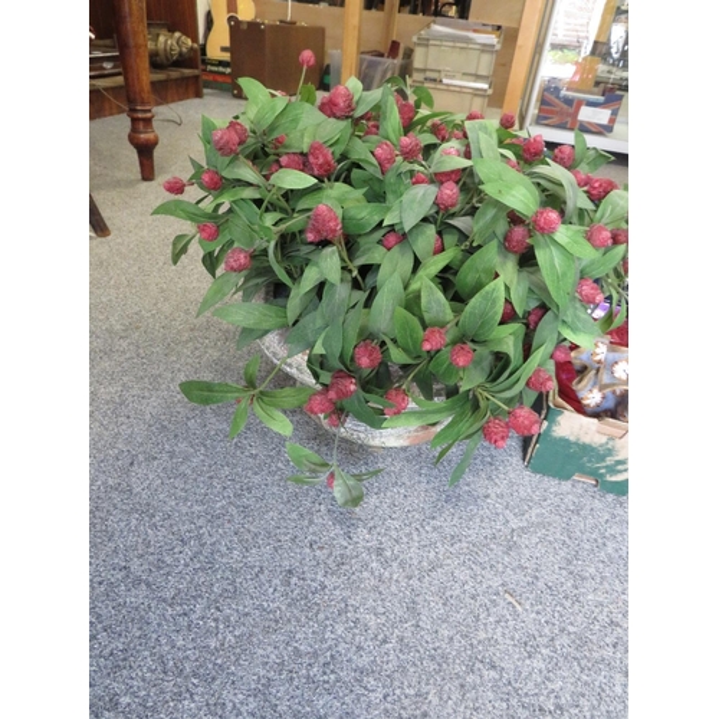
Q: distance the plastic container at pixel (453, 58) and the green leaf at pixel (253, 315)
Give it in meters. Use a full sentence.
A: distance from the plastic container at pixel (453, 58) to the green leaf at pixel (253, 315) is roughly 2.13 m
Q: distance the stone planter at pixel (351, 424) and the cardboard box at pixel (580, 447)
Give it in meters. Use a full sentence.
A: distance from the stone planter at pixel (351, 424) to the cardboard box at pixel (580, 447) is roughly 0.43 m
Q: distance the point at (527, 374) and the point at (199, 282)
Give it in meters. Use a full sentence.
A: distance from the point at (527, 374) to the point at (199, 282) is roughly 1.06 m
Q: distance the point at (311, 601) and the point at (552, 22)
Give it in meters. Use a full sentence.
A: distance from the point at (311, 601) to the point at (552, 22) is roughly 2.52 m
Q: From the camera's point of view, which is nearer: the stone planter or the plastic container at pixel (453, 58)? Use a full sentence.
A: For the stone planter versus the plastic container at pixel (453, 58), closer to the camera is the stone planter.
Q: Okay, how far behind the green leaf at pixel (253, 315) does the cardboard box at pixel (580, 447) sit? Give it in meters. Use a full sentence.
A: Along the optical axis, the cardboard box at pixel (580, 447) lies beyond the green leaf at pixel (253, 315) by 0.21 m.
